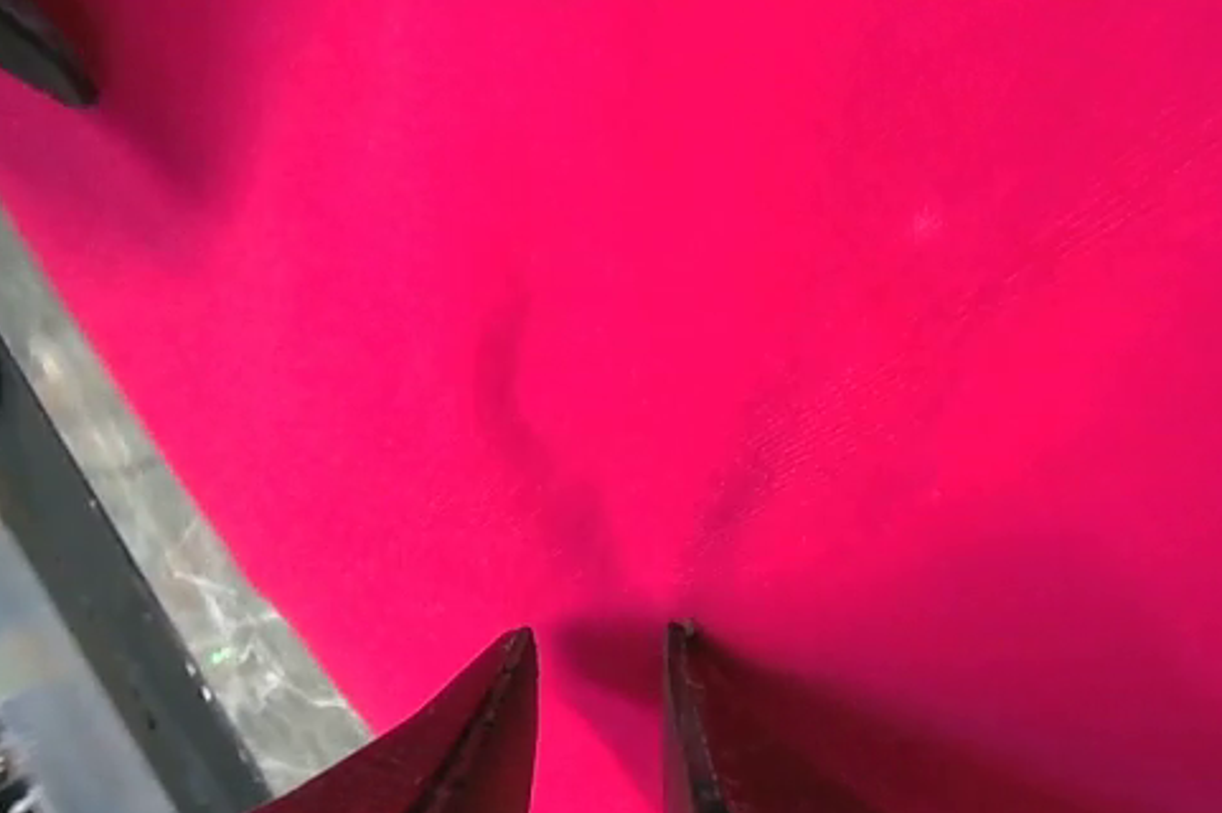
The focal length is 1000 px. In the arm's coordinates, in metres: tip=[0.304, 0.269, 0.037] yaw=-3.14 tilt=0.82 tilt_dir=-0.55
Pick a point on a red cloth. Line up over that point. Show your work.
Red cloth: at (903, 306)
Where the gripper would land: (644, 626)
Error right in the image ≈ 0.035 m
Error up in the image ≈ 0.056 m
Image right, in the arm's axes = (cos(yaw), sin(yaw)) = (cos(-3.14), sin(-3.14)) = (-1.000, -0.002)
Image up, in the arm's axes = (-sin(yaw), cos(yaw)) = (0.002, -1.000)
Move = error right · image right + error up · image up = 0.035 · (-1.000, -0.002) + 0.056 · (0.002, -1.000) = (-0.035, -0.056) m
Target = tip + move = (0.304, 0.269) + (-0.035, -0.056) = (0.269, 0.213) m
Distance to move = √((-0.035)² + (-0.056)²) = 0.066 m
Lined up already (within 0.02 m)? 0.066 ≥ 0.02, so no
